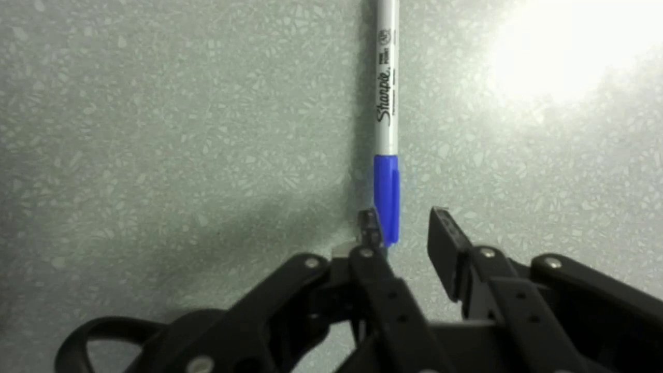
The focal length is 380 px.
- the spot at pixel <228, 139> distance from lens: 207 millimetres
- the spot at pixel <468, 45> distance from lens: 206 millimetres
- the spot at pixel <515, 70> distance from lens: 212 millimetres
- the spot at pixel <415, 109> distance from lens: 212 millimetres
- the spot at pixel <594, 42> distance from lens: 212 millimetres
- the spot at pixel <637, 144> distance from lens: 229 millimetres
